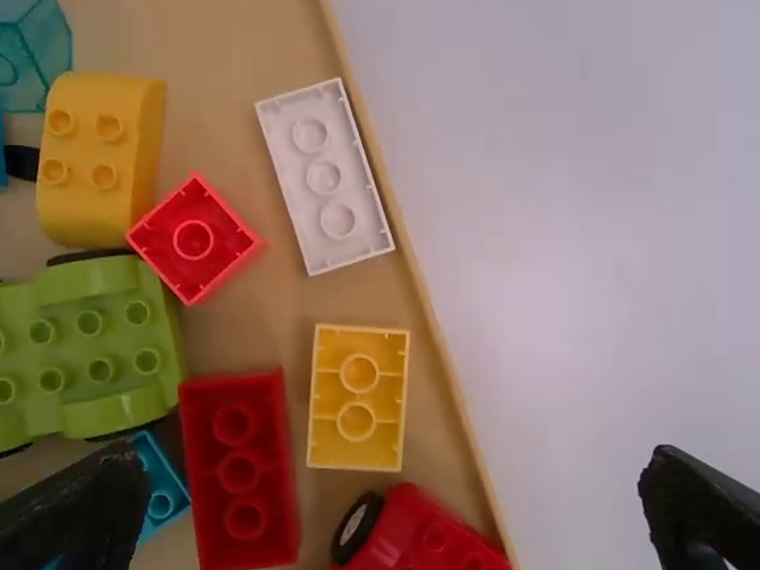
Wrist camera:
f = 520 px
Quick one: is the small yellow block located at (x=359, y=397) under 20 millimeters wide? No
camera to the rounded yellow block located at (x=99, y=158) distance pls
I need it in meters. 0.17 meters
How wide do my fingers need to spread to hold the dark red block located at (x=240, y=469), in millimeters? 34 millimeters
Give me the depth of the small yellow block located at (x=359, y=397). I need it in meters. 0.17 meters
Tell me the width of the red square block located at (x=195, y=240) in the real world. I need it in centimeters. 3 centimeters
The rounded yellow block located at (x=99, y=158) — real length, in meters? 0.06 meters
